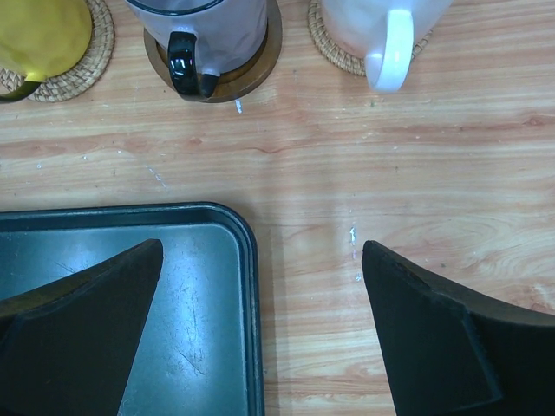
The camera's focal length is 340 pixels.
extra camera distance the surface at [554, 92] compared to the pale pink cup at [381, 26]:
5.8 centimetres
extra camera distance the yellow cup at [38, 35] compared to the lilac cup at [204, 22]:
3.9 centimetres
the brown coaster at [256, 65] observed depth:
25.9 centimetres
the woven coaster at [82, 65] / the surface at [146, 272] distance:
22.2 centimetres
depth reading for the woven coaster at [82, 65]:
27.0 centimetres
